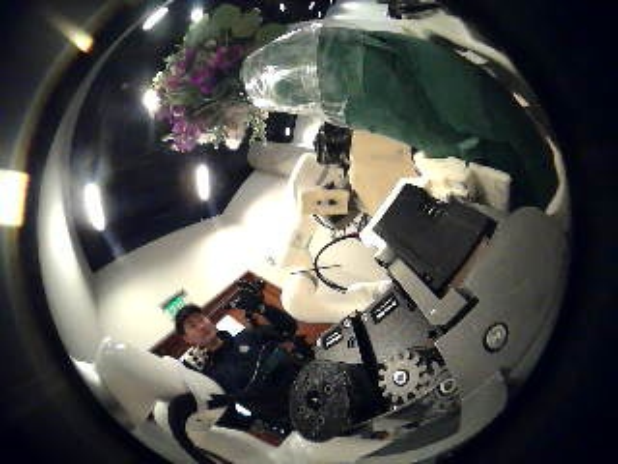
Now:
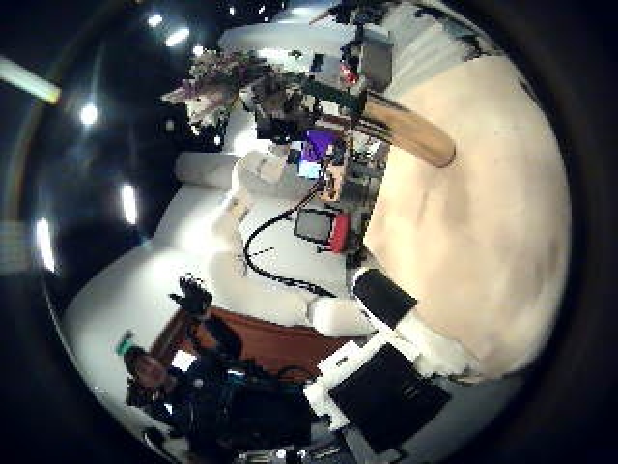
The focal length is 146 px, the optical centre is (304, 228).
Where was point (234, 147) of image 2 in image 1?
[303, 140]
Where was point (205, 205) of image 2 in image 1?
[274, 190]
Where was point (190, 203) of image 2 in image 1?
[260, 187]
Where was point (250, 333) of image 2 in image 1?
hidden
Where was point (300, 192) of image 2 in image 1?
hidden
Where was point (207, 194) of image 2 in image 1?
[276, 180]
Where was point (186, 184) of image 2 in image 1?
[258, 170]
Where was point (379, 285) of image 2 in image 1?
moved
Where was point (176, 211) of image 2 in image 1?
[247, 193]
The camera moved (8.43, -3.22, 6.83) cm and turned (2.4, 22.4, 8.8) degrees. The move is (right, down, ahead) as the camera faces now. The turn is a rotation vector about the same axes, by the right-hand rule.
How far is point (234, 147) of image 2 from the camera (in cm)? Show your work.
Same point in image 1: (303, 140)
Lens distortion: too large to triangulate
Depth ≈ 348.3 cm
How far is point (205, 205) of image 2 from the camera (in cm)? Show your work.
Same point in image 1: (274, 190)
Lens distortion: too large to triangulate
Depth ≈ 222.9 cm
